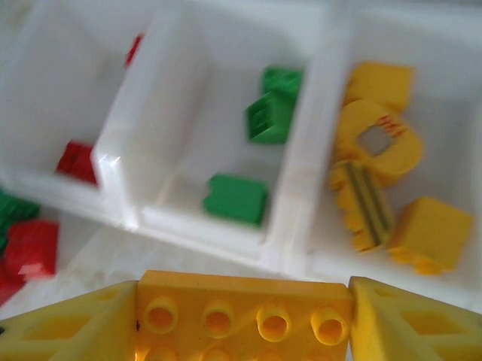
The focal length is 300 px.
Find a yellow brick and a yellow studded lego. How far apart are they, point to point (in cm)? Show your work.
Yellow brick: pixel (432, 231), depth ≈ 18.4 cm
Yellow studded lego: pixel (369, 214), depth ≈ 19.3 cm
Offset in the image plane ≈ 3.8 cm
Depth offset = 19.3 − 18.4 = 0.9 cm
Straight-line distance = √(offset in the image plane² + depth offset²) = √(3.8² + 0.9²) = 3.9 cm
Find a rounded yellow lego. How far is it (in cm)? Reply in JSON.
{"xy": [395, 154], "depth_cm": 20.0}
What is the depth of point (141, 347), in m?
0.086
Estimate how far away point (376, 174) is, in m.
0.203
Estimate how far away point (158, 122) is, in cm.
21.6
